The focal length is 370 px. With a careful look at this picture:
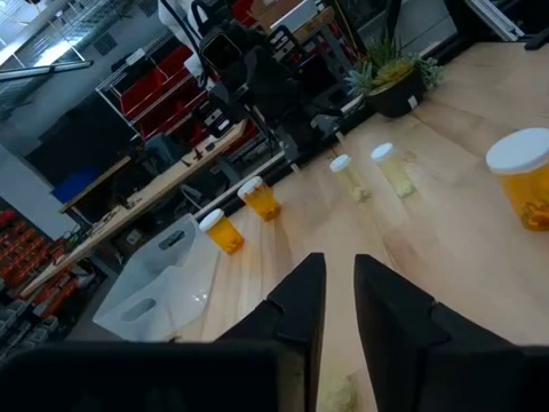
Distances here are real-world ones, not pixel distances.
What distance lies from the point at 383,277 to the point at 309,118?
0.668 meters

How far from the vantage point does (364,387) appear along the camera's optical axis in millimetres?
259

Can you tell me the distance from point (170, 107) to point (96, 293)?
1.982 meters

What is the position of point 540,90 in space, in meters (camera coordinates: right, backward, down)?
(0.313, -0.404, -0.136)

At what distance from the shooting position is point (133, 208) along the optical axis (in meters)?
2.613

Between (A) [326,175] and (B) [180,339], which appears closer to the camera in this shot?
(B) [180,339]

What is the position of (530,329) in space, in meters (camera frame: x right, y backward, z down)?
(0.158, -0.212, 0.076)

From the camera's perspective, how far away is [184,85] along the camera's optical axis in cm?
364.7

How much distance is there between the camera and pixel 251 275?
517 millimetres

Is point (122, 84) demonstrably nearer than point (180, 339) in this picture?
No

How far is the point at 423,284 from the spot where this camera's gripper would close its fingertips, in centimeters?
22.0

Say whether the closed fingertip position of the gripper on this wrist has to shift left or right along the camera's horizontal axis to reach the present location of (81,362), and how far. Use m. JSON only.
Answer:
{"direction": "left", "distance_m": 0.040}

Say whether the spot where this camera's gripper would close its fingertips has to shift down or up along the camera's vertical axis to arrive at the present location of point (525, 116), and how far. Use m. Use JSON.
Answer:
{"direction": "up", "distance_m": 0.121}

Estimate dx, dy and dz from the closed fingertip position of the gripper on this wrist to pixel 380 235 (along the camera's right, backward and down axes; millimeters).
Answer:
(93, -283, 11)

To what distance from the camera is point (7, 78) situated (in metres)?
4.311

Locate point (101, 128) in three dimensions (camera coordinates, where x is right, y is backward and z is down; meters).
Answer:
(-2.028, -4.594, -0.911)

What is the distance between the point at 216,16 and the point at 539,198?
50.6 centimetres

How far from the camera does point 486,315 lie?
0.238 meters

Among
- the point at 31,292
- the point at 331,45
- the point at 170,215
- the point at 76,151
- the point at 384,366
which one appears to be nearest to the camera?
the point at 384,366

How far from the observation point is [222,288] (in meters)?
0.544

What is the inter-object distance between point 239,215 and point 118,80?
161.99 inches

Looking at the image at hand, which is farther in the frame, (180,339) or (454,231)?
(180,339)

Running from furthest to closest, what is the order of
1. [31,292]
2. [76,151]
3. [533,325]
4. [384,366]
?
1. [76,151]
2. [31,292]
3. [533,325]
4. [384,366]

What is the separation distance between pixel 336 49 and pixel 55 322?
139.81 inches

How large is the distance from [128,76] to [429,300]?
15.301ft

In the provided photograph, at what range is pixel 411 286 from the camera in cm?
8.0

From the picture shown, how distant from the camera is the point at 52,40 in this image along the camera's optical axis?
447.4 centimetres
